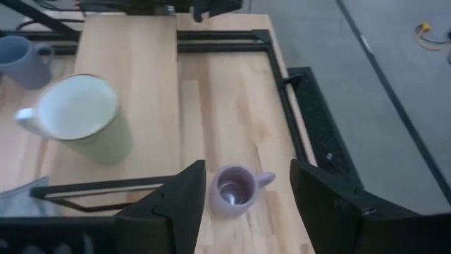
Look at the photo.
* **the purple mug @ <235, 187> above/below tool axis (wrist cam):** Down 8.5 in
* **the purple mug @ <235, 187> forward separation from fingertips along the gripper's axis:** 11.5 in
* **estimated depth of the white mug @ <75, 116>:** 10.8 in
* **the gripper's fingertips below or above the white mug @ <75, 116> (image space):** Below
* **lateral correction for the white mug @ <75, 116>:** Left
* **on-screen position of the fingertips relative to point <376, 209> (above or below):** Above
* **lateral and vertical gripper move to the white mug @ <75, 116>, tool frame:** Left 7.6 in and down 1.1 in
